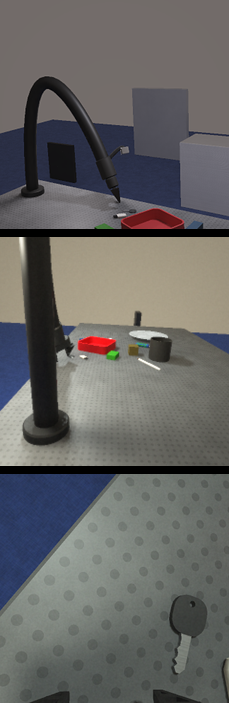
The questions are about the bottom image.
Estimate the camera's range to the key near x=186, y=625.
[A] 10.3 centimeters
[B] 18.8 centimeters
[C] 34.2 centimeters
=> [B]
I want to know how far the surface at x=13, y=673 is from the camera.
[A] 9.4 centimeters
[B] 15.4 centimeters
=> [B]
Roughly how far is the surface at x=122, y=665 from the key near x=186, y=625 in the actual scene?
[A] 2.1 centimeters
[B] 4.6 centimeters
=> [B]
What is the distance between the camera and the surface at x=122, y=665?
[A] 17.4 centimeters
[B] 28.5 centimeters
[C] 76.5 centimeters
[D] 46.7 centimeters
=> [A]
